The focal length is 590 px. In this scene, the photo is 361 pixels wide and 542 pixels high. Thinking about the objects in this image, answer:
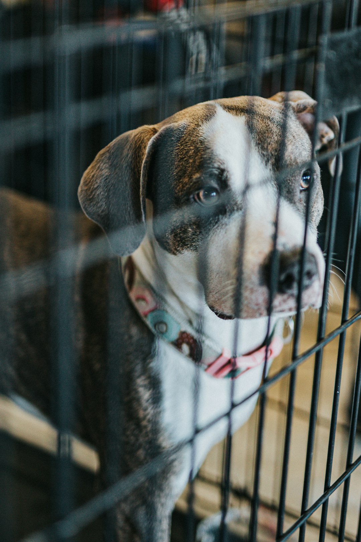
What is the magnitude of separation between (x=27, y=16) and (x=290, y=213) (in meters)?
1.86

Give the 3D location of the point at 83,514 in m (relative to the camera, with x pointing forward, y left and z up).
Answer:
(0.34, 0.06, -0.14)

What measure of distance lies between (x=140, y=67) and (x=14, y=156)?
0.69 metres

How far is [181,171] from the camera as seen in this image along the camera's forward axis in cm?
67

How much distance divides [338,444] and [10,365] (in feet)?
2.64

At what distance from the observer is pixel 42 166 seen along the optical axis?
2.27 metres

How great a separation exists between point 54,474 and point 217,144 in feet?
3.06

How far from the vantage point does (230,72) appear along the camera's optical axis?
1.11 meters

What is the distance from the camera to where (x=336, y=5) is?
1.23 metres

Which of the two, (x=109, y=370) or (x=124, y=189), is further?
(x=109, y=370)

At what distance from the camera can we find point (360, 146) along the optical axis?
702mm

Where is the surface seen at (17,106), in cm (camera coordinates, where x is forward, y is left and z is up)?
(227, 62, 63)

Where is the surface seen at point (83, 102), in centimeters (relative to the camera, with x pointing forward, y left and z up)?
(160, 26, 45)

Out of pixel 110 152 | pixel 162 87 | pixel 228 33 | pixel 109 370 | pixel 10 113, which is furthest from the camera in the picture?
pixel 10 113

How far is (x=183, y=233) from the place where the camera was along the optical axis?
70cm

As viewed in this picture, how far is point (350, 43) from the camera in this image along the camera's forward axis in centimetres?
66

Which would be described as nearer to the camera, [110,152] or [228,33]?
[110,152]

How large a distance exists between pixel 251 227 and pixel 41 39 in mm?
1282

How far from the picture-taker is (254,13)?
2.95ft

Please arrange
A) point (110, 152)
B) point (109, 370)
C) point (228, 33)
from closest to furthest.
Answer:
point (110, 152) < point (109, 370) < point (228, 33)

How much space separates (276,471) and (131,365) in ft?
2.31

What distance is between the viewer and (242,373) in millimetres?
773

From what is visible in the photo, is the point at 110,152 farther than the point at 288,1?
No
